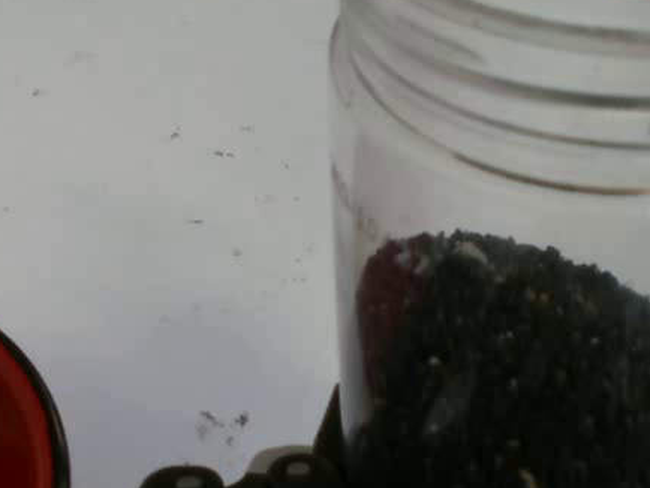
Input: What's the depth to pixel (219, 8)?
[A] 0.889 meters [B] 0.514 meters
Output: B
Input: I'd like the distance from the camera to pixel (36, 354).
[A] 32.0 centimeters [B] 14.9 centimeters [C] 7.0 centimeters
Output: A
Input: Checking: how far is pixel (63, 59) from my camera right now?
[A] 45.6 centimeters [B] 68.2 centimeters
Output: A
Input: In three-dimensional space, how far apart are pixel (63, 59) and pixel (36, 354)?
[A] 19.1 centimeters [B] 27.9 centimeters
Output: A
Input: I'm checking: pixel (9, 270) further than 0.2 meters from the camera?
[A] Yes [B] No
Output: A
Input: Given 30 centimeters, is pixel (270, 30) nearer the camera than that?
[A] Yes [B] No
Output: B
